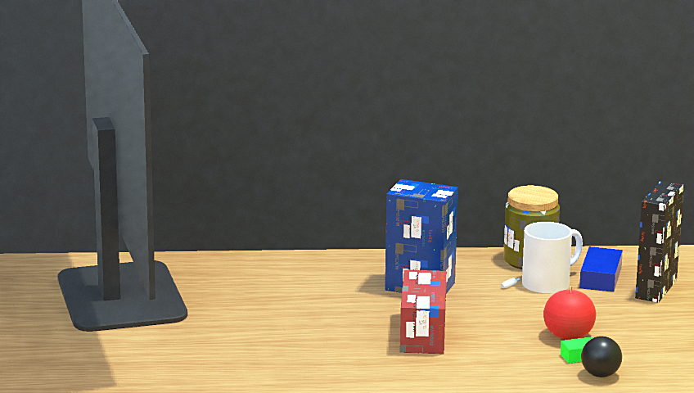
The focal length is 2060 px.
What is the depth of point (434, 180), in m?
3.53
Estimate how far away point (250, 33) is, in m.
3.41
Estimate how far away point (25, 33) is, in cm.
339.2
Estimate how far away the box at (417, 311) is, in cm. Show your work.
Physical span: about 6.1 cm
Opposite edges: (401, 311), (444, 312)
Apparent span = sqrt((444 - 401)^2 + (312 - 311)^2) = 43 px
Distance from the camera = focal length * physical span / apparent span = 2060 * 6.1 / 43 = 292.2 cm
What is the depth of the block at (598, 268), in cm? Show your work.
Physical span: about 5.7 cm
Opposite edges: (582, 267), (620, 271)
Apparent span = sqrt((620 - 582)^2 + (271 - 267)^2) = 38 px
Distance from the camera = focal length * physical span / apparent span = 2060 * 5.7 / 38 = 309.0 cm
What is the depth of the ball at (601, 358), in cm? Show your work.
Physical span: about 5.5 cm
Opposite edges: (601, 336), (601, 377)
Apparent span = 377 - 336 = 41 px
Distance from the camera = focal length * physical span / apparent span = 2060 * 5.5 / 41 = 276.3 cm
